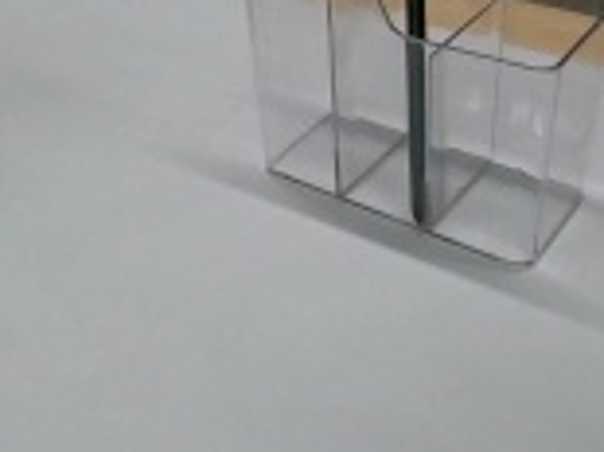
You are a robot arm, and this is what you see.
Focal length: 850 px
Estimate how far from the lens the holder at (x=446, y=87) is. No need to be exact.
approx. 0.29 meters

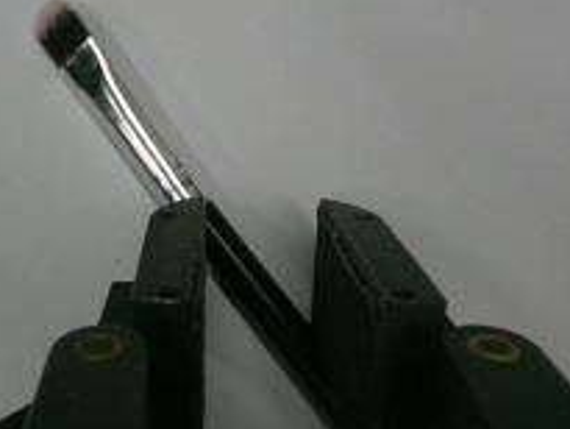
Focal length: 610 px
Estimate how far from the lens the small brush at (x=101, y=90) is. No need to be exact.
approx. 0.12 meters

